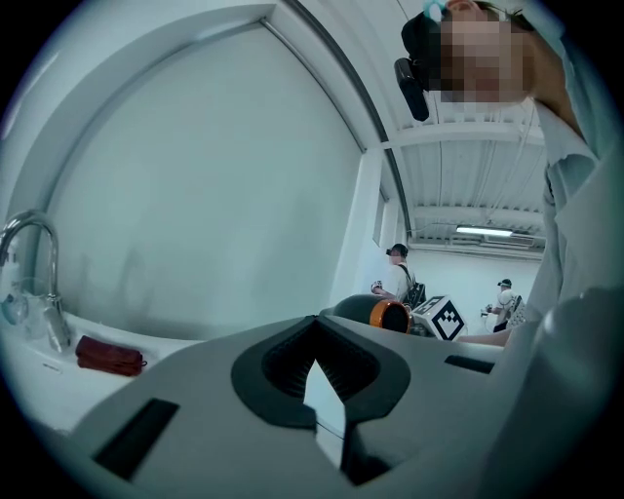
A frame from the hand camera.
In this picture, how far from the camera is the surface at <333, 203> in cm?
112.5 cm
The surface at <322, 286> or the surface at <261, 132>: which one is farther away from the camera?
the surface at <322, 286>
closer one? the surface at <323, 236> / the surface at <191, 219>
the surface at <191, 219>
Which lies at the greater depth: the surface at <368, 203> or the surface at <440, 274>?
the surface at <440, 274>
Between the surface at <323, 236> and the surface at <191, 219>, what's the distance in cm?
79.7 cm
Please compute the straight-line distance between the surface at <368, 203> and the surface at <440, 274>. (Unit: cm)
404.6 cm
